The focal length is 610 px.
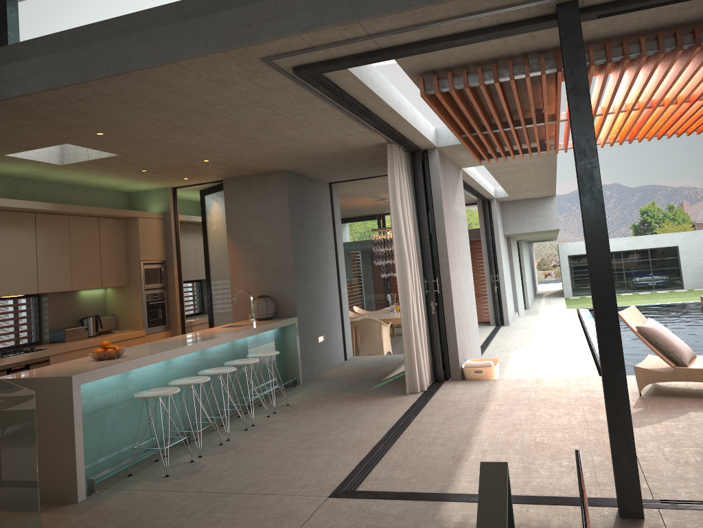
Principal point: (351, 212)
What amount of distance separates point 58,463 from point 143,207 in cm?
528

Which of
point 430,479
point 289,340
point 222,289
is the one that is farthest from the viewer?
point 222,289

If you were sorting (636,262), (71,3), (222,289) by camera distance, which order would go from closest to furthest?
(71,3)
(222,289)
(636,262)

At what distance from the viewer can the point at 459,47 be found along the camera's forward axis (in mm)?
4220

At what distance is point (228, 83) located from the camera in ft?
14.9

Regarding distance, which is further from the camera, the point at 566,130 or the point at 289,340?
the point at 289,340

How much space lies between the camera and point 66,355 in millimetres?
7050

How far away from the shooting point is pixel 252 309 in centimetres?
769

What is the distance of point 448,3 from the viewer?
3.46m

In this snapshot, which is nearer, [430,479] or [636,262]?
[430,479]

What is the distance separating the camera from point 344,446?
5166mm

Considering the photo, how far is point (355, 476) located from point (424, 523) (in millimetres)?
987

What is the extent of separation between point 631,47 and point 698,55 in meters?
0.66

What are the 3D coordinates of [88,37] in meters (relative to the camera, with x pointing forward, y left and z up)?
(4.58, 1.98, 1.32)

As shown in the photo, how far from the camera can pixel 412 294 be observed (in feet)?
23.6

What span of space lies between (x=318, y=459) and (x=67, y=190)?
5.37 meters

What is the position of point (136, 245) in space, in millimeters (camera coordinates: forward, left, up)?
(8526, 3015, -460)

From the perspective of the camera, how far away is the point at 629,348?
34.8ft

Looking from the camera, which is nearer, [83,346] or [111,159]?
[111,159]

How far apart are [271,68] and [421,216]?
152 inches

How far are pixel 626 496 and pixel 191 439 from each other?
400 cm

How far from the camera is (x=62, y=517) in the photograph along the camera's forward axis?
162 inches

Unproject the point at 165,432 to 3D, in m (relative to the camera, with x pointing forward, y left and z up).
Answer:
(5.65, 1.73, -2.04)
